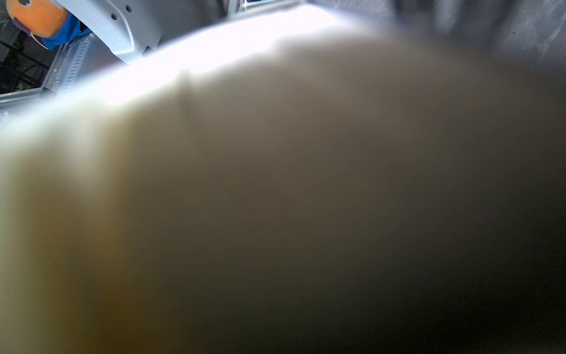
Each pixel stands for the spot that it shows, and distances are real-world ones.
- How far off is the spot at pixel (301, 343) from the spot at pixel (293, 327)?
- 0.4 inches
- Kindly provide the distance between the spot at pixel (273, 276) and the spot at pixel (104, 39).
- 9.8 inches
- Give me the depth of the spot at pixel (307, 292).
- 3.0 inches
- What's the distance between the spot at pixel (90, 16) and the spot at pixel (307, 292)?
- 10.4 inches
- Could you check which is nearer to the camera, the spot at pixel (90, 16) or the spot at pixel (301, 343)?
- The spot at pixel (301, 343)
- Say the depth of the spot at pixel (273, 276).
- 3.1 inches
